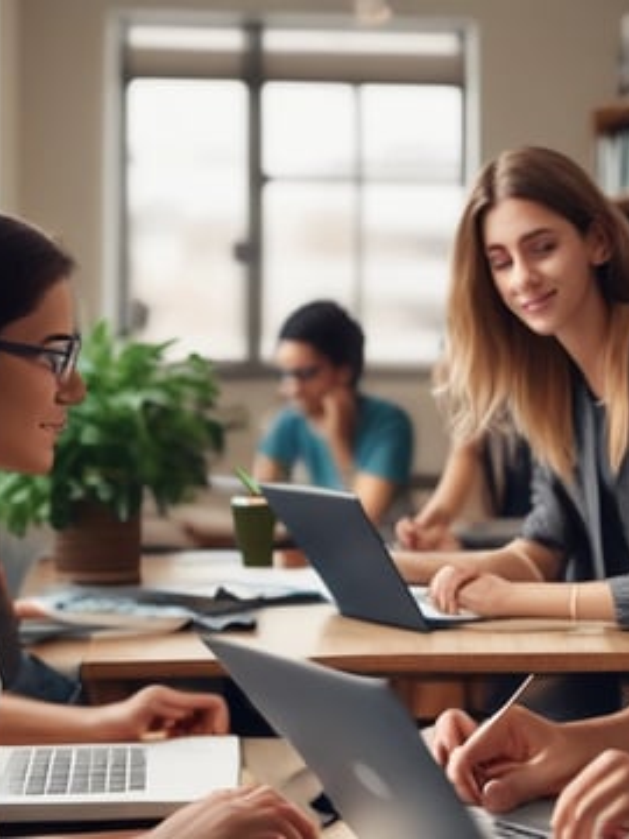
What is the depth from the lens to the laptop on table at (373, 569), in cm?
241.6
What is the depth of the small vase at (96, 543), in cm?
294.7
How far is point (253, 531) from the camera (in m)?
3.113
